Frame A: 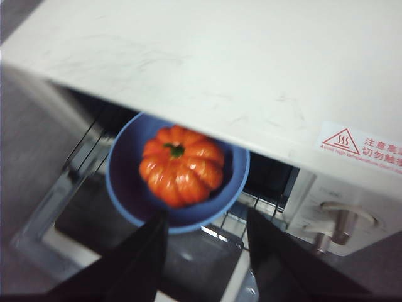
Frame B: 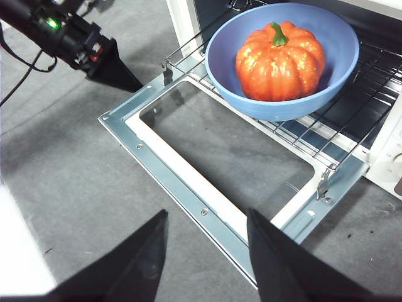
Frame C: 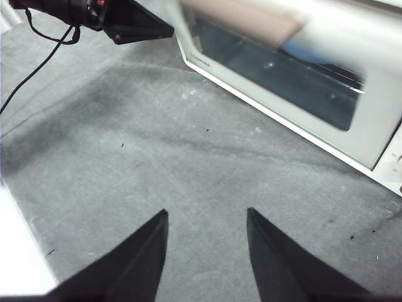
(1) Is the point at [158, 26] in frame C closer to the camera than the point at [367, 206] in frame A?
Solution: no
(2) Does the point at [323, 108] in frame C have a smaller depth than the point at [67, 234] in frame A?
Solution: yes
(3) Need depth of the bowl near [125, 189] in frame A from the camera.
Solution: 0.266 m
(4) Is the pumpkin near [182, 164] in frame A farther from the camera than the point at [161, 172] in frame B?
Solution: no
